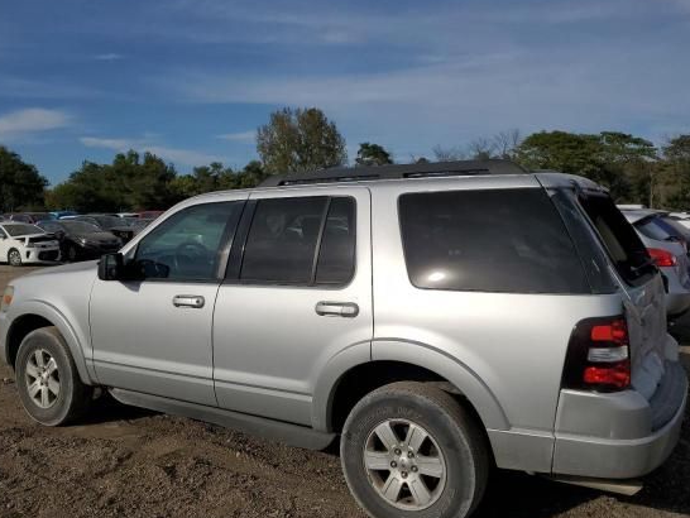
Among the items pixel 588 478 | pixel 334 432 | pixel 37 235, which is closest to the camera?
pixel 588 478

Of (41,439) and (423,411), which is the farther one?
(41,439)

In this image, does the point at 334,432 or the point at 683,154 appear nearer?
the point at 334,432

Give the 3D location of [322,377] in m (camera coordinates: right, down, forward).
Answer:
(-0.12, 0.64, 3.63)

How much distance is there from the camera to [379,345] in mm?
3437

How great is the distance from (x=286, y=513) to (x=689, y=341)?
6.20m

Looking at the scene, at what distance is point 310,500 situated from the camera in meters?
3.85

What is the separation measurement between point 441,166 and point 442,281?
2.62ft

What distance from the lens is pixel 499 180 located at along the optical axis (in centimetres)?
345

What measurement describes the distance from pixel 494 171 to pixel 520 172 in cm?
15

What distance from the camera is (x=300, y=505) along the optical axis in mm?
3786

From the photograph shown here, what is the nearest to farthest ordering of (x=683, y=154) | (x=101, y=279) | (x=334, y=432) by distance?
(x=334, y=432) → (x=101, y=279) → (x=683, y=154)

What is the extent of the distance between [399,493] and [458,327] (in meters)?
0.93

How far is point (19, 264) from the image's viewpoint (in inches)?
848

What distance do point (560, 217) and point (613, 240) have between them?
537mm

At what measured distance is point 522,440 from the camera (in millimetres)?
3158

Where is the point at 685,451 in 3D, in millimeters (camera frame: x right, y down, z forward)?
(2238, 1267, 4463)

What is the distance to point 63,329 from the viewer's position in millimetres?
4837

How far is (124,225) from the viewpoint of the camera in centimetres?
2866

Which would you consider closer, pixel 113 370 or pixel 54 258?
pixel 113 370

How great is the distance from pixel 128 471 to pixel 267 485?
3.06 feet

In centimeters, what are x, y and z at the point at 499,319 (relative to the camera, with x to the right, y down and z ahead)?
(72, 28, 316)

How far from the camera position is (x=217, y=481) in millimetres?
4097
